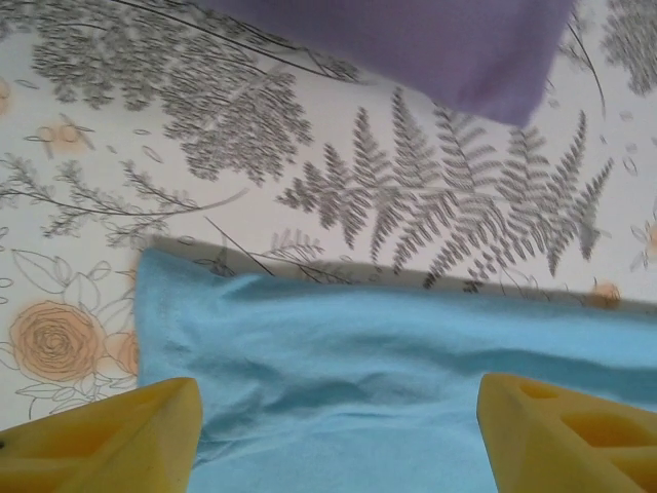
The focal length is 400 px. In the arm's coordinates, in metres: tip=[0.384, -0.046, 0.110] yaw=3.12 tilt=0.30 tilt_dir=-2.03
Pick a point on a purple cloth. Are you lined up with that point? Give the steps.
Purple cloth: at (477, 55)
Going straight down, the gripper lands at: (311, 288)
Gap right in the image ≈ 0.065 m
Gap up in the image ≈ 0.095 m
Image right, in the arm's axes = (cos(yaw), sin(yaw)) = (cos(3.12), sin(3.12)) = (-1.000, 0.022)
Image up, in the arm's axes = (-sin(yaw), cos(yaw)) = (-0.022, -1.000)
Move = gap right × image right + gap up × image up = 0.065 × (-1.000, 0.022) + 0.095 × (-0.022, -1.000) = (-0.067, -0.094) m
New position = tip + move = (0.384, -0.046) + (-0.067, -0.094) = (0.317, -0.140) m
Distance to move = √((-0.067)² + (-0.094)²) = 0.115 m
Lined up (within 0.02 m)? 0.115 ≥ 0.02, so no
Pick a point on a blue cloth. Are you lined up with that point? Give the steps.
Blue cloth: at (339, 389)
Going straight down, the gripper lands at: (311, 288)
Gap right in the image ≈ 0.013 m
Gap up in the image ≈ -0.054 m
Image right, in the arm's axes = (cos(yaw), sin(yaw)) = (cos(3.12), sin(3.12)) = (-1.000, 0.022)
Image up, in the arm's axes = (-sin(yaw), cos(yaw)) = (-0.022, -1.000)
Move = gap right × image right + gap up × image up = 0.013 × (-1.000, 0.022) + (-0.054) × (-0.022, -1.000) = (-0.012, 0.054) m
New position = tip + move = (0.384, -0.046) + (-0.012, 0.054) = (0.372, 0.008) m
Distance to move = √((-0.012)² + 0.054²) = 0.055 m
Lined up (within 0.02 m)? 0.055 ≥ 0.02, so no
